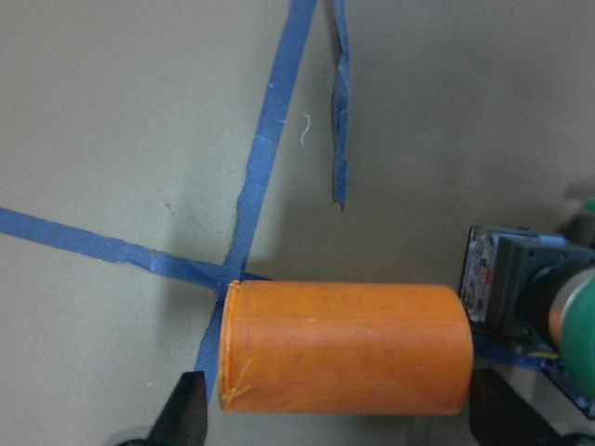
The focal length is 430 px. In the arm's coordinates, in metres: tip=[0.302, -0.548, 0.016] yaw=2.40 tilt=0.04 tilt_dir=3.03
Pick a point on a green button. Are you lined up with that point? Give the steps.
Green button: pixel (578, 324)
Going straight down, the gripper lands at: (333, 379)
Offset right in the picture ≈ 0.054 m
Offset up in the picture ≈ 0.037 m
Picture right, in the arm's axes = (cos(yaw), sin(yaw)) = (cos(2.40), sin(2.40)) = (-0.737, 0.675)
Picture up, in the arm's axes = (-sin(yaw), cos(yaw)) = (-0.675, -0.737)
Move = offset right × picture right + offset up × picture up = 0.054 × (-0.737, 0.675) + 0.037 × (-0.675, -0.737) = (-0.065, 0.009) m
Goal = tip + move = (0.302, -0.548) + (-0.065, 0.009) = (0.237, -0.539) m
Length of the move = √((-0.065)² + 0.009²) = 0.066 m
Lined up (within 0.02 m)? 0.066 ≥ 0.02, so no
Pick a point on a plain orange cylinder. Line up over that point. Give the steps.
Plain orange cylinder: pixel (344, 346)
Going straight down, the gripper lands at: (333, 379)
Offset right in the picture ≈ 0.002 m
Offset up in the picture ≈ 0.021 m
Picture right, in the arm's axes = (cos(yaw), sin(yaw)) = (cos(2.40), sin(2.40)) = (-0.737, 0.675)
Picture up, in the arm's axes = (-sin(yaw), cos(yaw)) = (-0.675, -0.737)
Move = offset right × picture right + offset up × picture up = 0.002 × (-0.737, 0.675) + 0.021 × (-0.675, -0.737) = (-0.016, -0.014) m
Goal = tip + move = (0.302, -0.548) + (-0.016, -0.014) = (0.286, -0.562) m
Length of the move = √((-0.016)² + (-0.014)²) = 0.021 m
Lined up already (within 0.02 m)? 0.021 ≥ 0.02, so no
